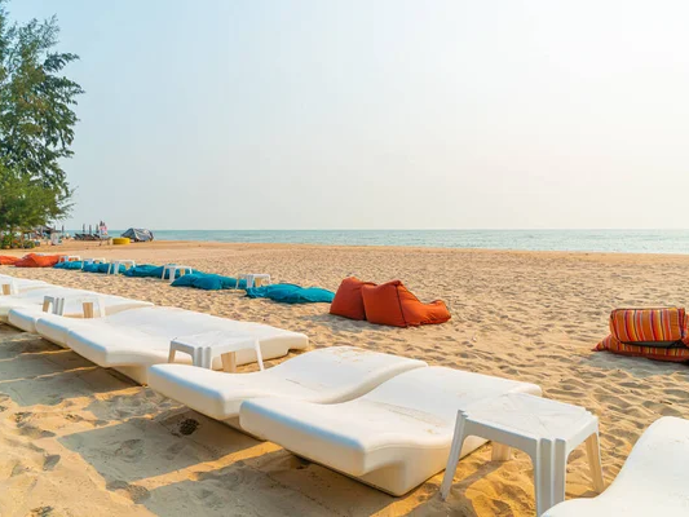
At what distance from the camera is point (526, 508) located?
203 cm

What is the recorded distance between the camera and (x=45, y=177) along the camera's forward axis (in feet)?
91.6

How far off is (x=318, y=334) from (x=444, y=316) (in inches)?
63.2

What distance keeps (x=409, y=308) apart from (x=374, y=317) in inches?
17.7

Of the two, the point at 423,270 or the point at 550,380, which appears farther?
the point at 423,270

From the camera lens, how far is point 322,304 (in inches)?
289

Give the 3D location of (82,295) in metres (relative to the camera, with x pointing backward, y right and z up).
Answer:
(-4.98, -2.61, -0.37)

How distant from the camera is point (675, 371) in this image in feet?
13.2

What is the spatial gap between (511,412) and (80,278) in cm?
1037

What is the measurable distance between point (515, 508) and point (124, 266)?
11.4 meters

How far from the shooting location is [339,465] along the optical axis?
67.0 inches

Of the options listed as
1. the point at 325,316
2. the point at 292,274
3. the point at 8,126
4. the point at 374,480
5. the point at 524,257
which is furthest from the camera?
the point at 8,126

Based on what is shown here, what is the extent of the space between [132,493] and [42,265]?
13044 mm

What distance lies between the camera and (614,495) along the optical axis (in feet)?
4.89

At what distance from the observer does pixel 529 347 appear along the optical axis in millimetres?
4799

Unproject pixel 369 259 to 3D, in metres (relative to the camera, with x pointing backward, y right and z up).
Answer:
(-18.51, 0.90, -0.03)

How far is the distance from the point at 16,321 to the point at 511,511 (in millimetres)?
3930

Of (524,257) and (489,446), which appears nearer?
(489,446)

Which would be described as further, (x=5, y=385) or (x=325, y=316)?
(x=325, y=316)

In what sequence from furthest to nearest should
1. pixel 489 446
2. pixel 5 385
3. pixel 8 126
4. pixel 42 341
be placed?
pixel 8 126 > pixel 42 341 > pixel 5 385 > pixel 489 446

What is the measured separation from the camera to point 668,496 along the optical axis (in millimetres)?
1517

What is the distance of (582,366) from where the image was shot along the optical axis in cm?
413

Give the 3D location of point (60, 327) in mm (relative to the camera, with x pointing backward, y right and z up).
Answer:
(-3410, -1938, -472)
